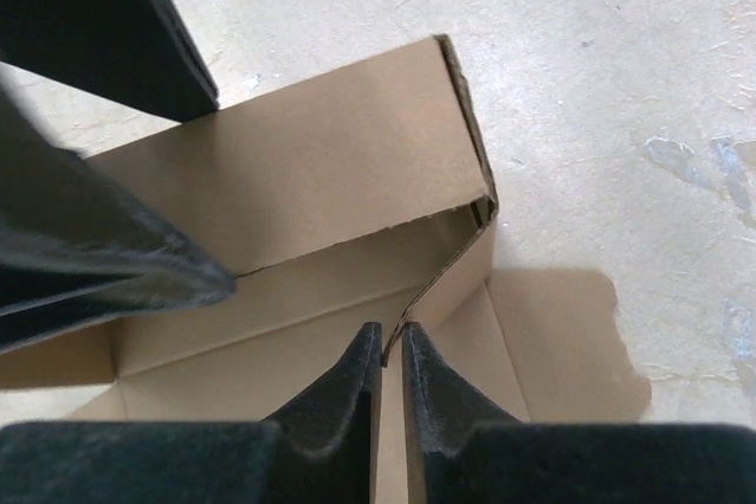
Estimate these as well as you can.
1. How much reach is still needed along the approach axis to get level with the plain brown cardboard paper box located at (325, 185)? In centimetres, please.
approx. 2 centimetres
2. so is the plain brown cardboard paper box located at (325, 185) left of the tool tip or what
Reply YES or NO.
YES
